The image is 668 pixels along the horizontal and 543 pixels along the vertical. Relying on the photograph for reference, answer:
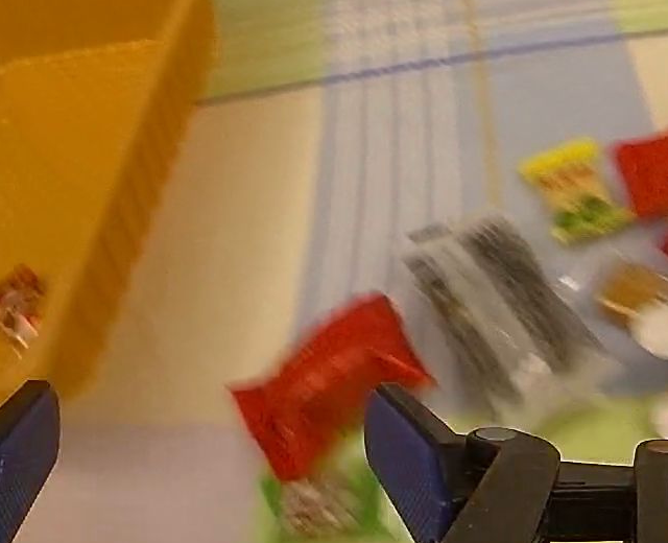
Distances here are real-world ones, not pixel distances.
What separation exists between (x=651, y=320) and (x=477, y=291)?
0.06 metres

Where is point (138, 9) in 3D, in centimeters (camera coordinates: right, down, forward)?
(-10.8, -14.7, 41.2)

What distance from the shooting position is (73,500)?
0.911 ft

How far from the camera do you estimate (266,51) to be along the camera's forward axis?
0.40 metres

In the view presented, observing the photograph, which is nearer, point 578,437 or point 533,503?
point 533,503

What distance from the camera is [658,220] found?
276 mm

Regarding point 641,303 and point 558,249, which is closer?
point 641,303

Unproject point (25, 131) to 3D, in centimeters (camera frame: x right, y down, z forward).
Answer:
(-17.5, -7.9, 41.6)

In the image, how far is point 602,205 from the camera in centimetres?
27.9

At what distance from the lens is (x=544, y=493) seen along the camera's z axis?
84 mm

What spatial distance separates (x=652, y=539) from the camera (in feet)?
0.24

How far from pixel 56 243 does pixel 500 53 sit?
22.9 cm

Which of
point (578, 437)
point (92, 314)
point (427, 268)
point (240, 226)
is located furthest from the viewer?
point (240, 226)

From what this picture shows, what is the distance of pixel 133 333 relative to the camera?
1.041ft

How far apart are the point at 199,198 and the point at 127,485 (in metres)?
0.14

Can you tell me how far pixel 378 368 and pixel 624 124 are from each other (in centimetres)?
15.4

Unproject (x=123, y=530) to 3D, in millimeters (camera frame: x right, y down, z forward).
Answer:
(-73, 95, 265)

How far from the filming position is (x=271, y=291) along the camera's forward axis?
31.1cm

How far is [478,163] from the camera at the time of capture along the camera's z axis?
1.044 feet

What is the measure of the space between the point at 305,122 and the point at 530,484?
0.29m

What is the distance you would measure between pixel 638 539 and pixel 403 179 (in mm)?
261

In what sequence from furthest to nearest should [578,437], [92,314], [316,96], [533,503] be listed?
[316,96] → [92,314] → [578,437] → [533,503]
